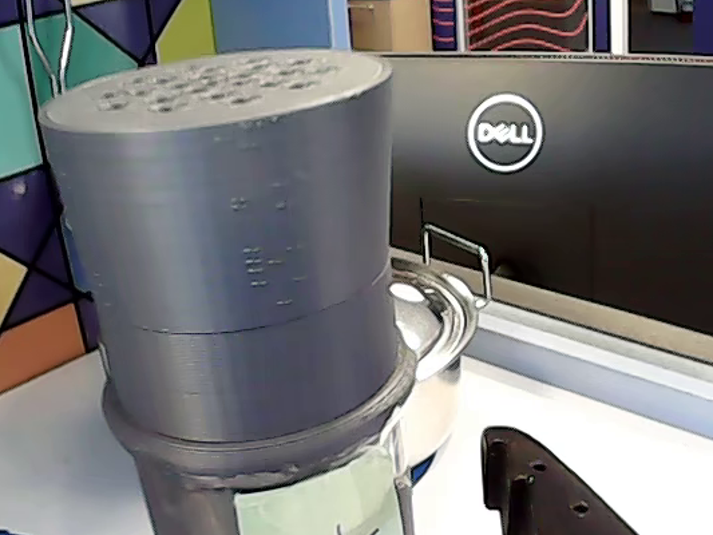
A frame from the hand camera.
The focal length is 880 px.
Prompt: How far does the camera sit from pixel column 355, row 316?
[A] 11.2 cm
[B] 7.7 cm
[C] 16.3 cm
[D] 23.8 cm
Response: [A] 11.2 cm

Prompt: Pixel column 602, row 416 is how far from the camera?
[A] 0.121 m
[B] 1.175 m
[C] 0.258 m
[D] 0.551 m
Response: [C] 0.258 m

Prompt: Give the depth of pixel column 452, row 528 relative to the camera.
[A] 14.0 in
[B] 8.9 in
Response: [B] 8.9 in

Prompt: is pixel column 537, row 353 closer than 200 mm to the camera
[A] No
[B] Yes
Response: [A] No

